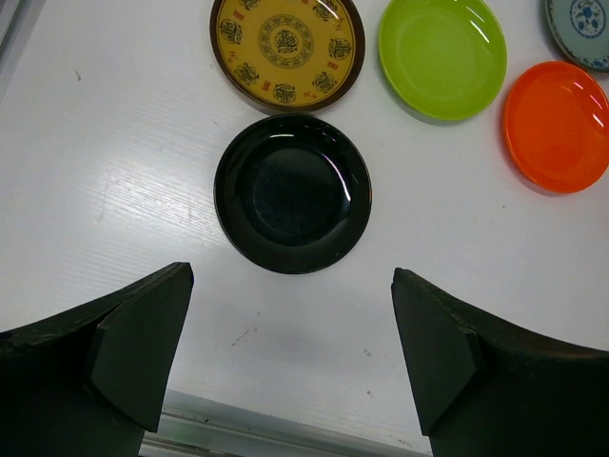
Which thirds line would the orange plate at pixel <557, 107> have to cross the centre of the frame to reach: left or right?
=> left
If the orange plate at pixel <557, 107> slid sideways at a constant speed, which way, left or right, would get it out of the photo later?
=> left
